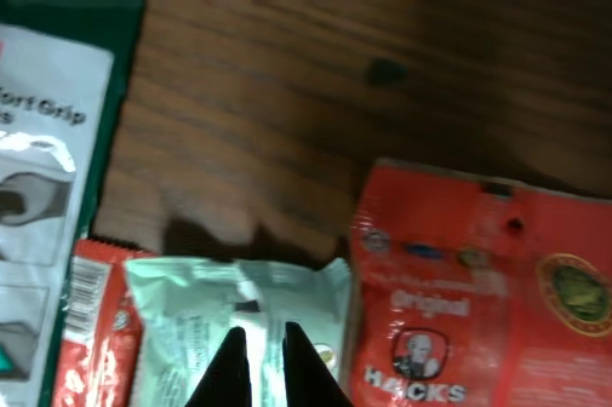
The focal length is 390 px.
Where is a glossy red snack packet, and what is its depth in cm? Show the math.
Location: (102, 332)
Endpoints: (64, 337), (138, 347)
Apparent size = √((138 − 64)² + (347 − 337)²) = 75 px
Actual size ≈ 2.9 cm
Depth = focal length × actual size ÷ apparent size = 390 × 2.9 ÷ 75 = 15.1 cm
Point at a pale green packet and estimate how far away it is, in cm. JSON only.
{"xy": [201, 296], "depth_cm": 13.5}
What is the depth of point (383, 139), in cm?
14.8
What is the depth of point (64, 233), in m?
0.15
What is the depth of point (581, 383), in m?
0.13
